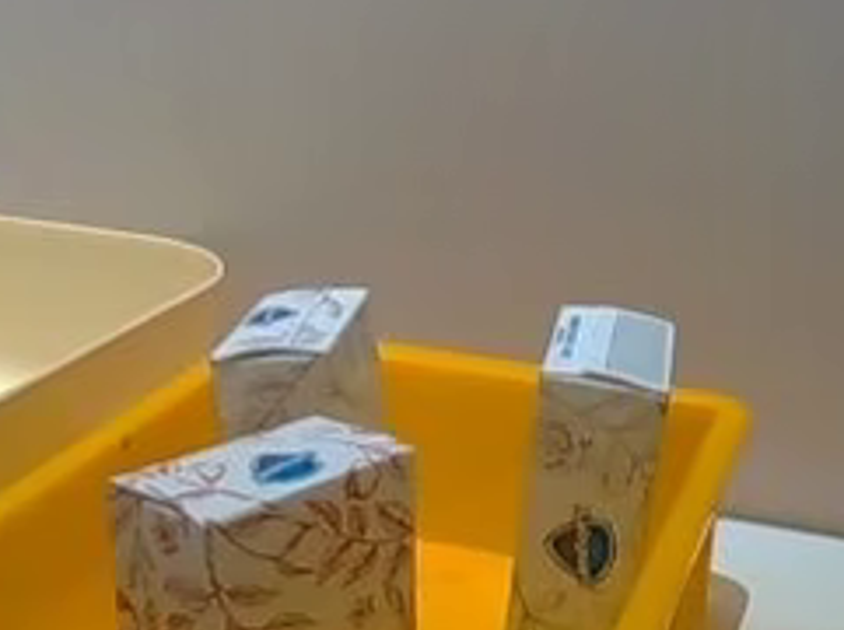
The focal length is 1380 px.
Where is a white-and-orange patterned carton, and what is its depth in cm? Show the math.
Position in the image: (267, 565)
Edge pixels: (120, 598), (414, 598)
Apparent size = 414 - 120 = 294 px
Actual size: about 6.8 cm
Depth = focal length * actual size / apparent size = 1380 * 6.8 / 294 = 31.9 cm
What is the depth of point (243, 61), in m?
0.540
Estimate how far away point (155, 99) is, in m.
0.560
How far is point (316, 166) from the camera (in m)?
0.544
